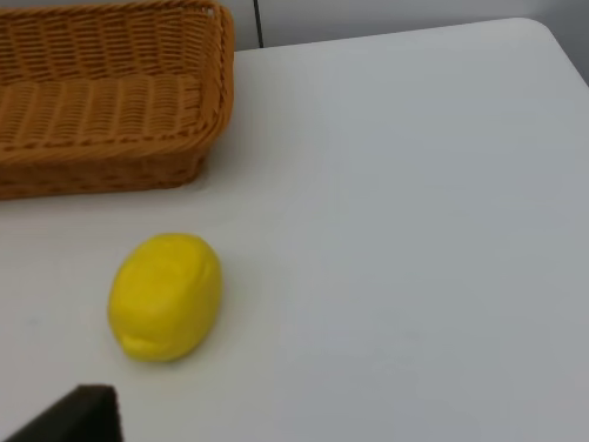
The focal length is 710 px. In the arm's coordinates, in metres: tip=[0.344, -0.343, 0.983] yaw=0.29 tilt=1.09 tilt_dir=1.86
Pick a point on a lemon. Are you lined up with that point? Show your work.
Lemon: pixel (165, 297)
Going straight down, the gripper lands: below the picture
Gap right in the picture ≈ -0.107 m
Gap up in the picture ≈ 0.179 m
Picture right, in the arm's axes = (cos(yaw), sin(yaw)) = (cos(0.29), sin(0.29)) = (0.958, 0.286)
Picture up, in the arm's axes = (-sin(yaw), cos(yaw)) = (-0.286, 0.958)
Move = gap right · picture right + gap up · picture up = -0.107 · (0.958, 0.286) + 0.179 · (-0.286, 0.958) = (-0.154, 0.141) m
Target = tip + move = (0.344, -0.343) + (-0.154, 0.141) = (0.190, -0.202) m
Length of the move = √((-0.154)² + 0.141²) = 0.209 m
Lined up (within 0.02 m)? 0.209 ≥ 0.02, so no
